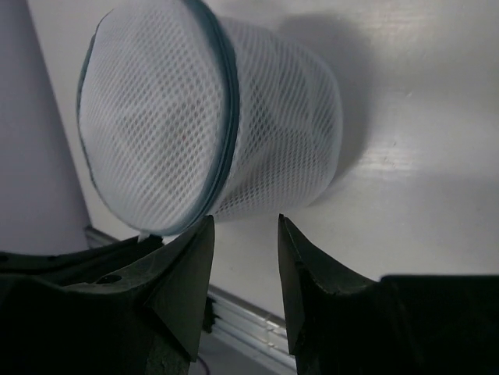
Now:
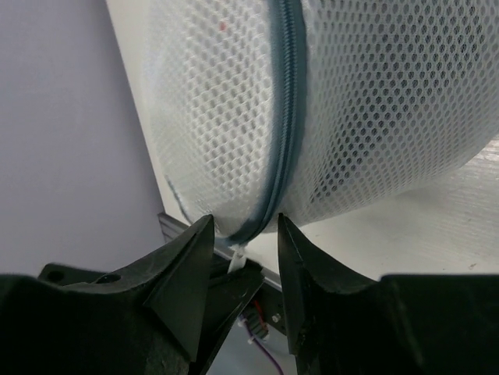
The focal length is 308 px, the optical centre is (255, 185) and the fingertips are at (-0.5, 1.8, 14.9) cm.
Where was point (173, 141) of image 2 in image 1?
[117, 171]
